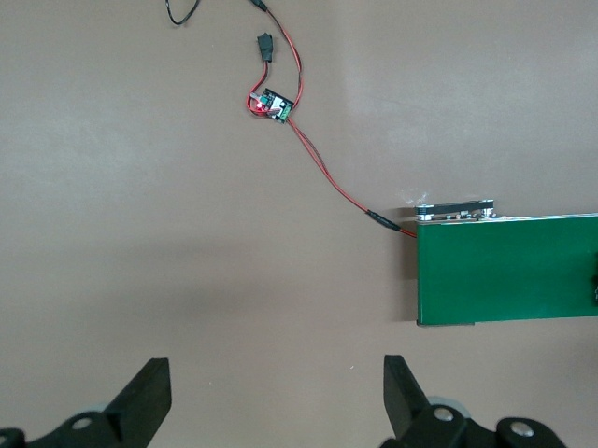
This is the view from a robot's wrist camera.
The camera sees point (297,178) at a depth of 57 cm.
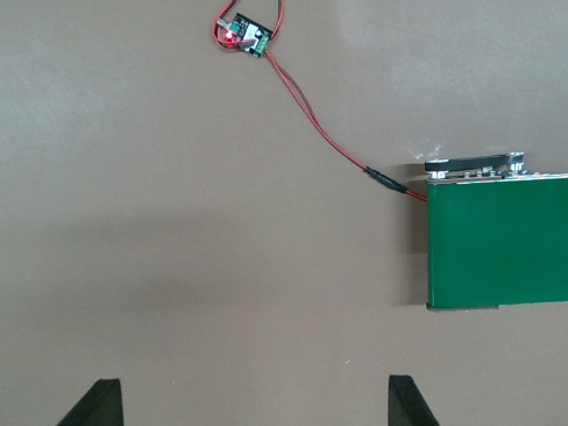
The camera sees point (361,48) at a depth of 55 cm.
